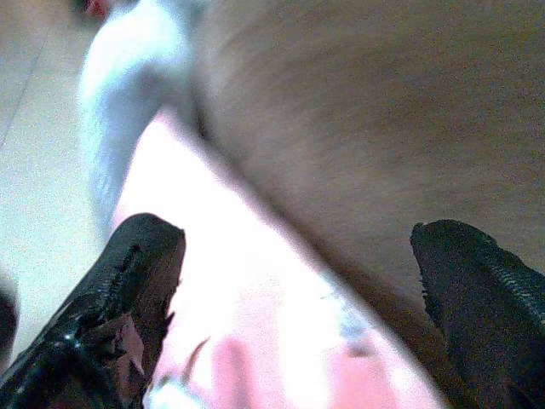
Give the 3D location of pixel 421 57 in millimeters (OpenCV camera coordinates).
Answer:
(74, -71, 171)

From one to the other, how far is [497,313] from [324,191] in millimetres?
100

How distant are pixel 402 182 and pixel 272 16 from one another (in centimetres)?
17.5

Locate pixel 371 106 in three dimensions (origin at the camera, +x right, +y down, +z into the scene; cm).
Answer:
(4.7, -4.5, 16.3)

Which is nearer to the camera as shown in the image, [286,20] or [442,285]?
[442,285]

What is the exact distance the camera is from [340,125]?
166 millimetres

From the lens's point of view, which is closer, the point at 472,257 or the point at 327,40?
the point at 472,257

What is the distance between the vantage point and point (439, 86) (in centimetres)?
15.6

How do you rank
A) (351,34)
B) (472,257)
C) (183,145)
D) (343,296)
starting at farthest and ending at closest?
(183,145) → (351,34) → (343,296) → (472,257)

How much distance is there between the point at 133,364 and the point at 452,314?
0.07 metres

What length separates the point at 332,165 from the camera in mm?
161

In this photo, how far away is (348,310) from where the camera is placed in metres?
0.15

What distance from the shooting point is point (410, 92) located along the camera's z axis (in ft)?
0.52

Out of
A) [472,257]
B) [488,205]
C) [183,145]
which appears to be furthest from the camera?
[183,145]

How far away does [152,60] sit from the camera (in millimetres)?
306

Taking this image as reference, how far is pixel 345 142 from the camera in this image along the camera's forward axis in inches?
6.33

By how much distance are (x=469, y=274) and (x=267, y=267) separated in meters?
0.11

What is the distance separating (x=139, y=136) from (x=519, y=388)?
11.79 inches

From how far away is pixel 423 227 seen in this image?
9.8cm

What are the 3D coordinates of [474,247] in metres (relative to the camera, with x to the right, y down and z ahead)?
(0.046, 0.010, 0.079)

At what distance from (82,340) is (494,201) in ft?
0.42

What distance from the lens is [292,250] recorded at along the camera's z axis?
0.17m

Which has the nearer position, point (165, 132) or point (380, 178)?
point (380, 178)
